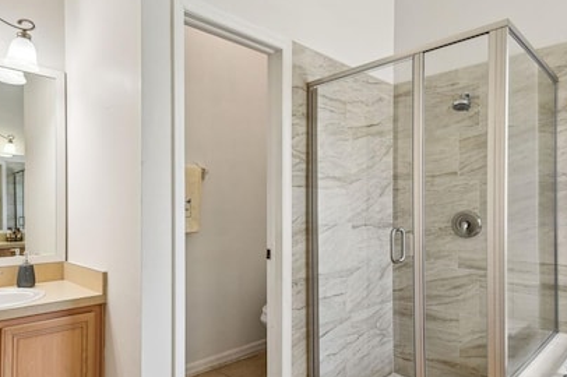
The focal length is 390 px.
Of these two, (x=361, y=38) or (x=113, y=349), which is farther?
(x=361, y=38)

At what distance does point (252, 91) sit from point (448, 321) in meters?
2.25

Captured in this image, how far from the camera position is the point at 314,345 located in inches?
89.8

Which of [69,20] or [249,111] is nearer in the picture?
[69,20]

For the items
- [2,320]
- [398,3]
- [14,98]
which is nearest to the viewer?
[2,320]

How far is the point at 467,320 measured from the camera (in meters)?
2.15

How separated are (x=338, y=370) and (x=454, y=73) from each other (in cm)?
178

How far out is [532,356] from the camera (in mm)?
1845

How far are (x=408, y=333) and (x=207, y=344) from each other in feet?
4.79

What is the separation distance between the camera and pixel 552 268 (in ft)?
7.27

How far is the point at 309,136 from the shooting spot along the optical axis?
2345mm

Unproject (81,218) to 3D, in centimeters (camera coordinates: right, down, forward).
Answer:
(-105, 16, 198)

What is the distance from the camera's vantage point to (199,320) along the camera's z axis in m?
2.83

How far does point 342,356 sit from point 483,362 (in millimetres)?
773

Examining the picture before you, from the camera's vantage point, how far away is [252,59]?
11.0 feet

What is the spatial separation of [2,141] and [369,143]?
2.07m

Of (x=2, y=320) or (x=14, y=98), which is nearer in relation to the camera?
(x=2, y=320)

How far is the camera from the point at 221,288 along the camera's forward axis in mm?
3013

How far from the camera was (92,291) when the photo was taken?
1.81m

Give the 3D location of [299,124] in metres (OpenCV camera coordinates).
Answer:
(0.08, -0.36, 2.30)

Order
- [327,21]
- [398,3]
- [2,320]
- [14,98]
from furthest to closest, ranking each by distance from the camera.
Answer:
[398,3]
[327,21]
[14,98]
[2,320]

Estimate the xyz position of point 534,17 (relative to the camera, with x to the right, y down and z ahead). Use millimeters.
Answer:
(1442, -982, 2459)

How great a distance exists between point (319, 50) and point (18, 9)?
1.64 meters
